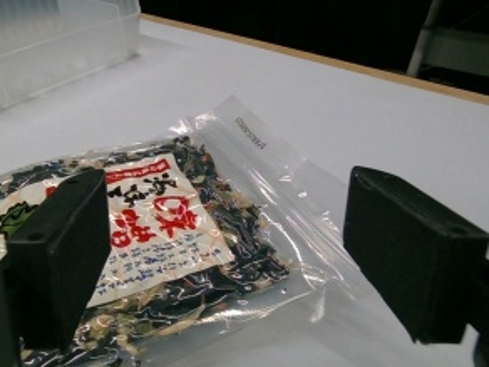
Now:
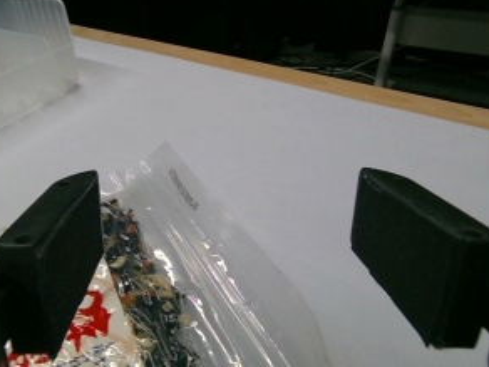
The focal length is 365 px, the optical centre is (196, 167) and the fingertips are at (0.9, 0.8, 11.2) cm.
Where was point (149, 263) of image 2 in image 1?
[225, 184]
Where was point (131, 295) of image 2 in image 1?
[213, 203]
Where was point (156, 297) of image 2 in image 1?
[235, 206]
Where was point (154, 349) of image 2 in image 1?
[238, 242]
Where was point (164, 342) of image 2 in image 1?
[247, 237]
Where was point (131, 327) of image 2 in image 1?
[216, 225]
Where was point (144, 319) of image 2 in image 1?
[227, 220]
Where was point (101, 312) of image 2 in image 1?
[188, 213]
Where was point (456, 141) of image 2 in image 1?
out of view
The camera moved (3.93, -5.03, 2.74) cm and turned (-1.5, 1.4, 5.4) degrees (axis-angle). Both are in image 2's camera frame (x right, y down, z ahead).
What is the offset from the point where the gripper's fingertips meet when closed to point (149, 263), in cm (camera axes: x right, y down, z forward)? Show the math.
In image 1: (225, 184)
Lens distortion: small
With the camera's turn undone = (225, 184) rotated by (1.5, -1.4, -5.4) degrees = (217, 172)
Disparity in y = 172 - 263 = -91 px
Pixels from centre = 172 - 167 = 5 px
Depth = (focal length * move down - pixels from centre * move ahead) / disparity = (365 * (-5.03) - 5 * 2.74) / (-91) = (-1835.95 - 13.7) / (-91) = -1849.65 / (-91) = 20.3 cm
Right of the camera = (x - centre x) * depth / focal length = (149 - 196) * 20.3 / 365 = -2.6 cm
Down from the camera = (y - centre y) * depth / focal length = (263 - 167) * 20.3 / 365 = 5.3 cm
From the fingertips = (right, down, depth) - fingertips = (-2.6, 5.3, 20.3) - (0.9, 0.8, 11.2) = (-3.5, 4.5, 9.1) cm
Would closing now pinch that exact spot? no
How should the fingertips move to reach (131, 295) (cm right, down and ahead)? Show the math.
In image 1: (213, 203)
Lens distortion: small
With the camera's turn undone = (213, 203) rotated by (1.5, -1.4, -5.4) degrees = (207, 192)
Disparity in y = 192 - 295 = -103 px
Pixels from centre = 192 - 167 = 25 px
Depth = (focal length * move down - pixels from centre * move ahead) / disparity = (365 * (-5.03) - 25 * 2.74) / (-103) = (-1835.95 - 68.5) / (-103) = -1904.45 / (-103) = 18.5 cm
Right of the camera = (x - centre x) * depth / focal length = (131 - 196) * 18.5 / 365 = -3.3 cm
Down from the camera = (y - centre y) * depth / focal length = (295 - 167) * 18.5 / 365 = 6.5 cm
From the fingertips = (right, down, depth) - fingertips = (-3.3, 6.5, 18.5) - (0.9, 0.8, 11.2) = (-4.2, 5.7, 7.3) cm
Would closing now pinch that exact spot? no
